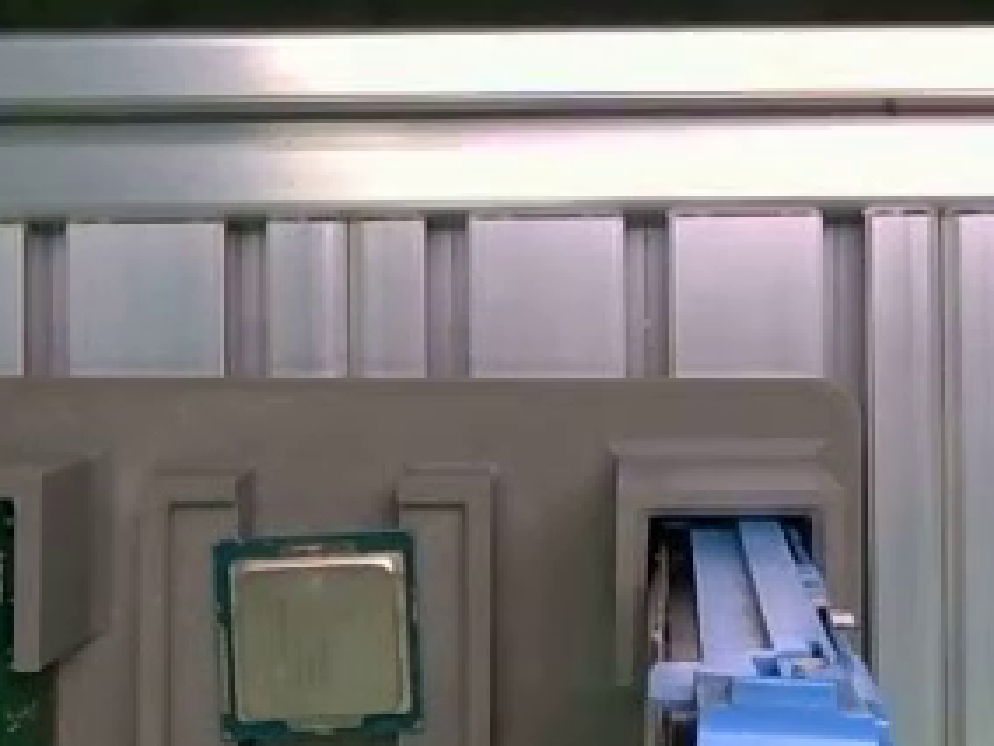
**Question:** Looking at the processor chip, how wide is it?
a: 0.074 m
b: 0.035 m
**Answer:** b: 0.035 m

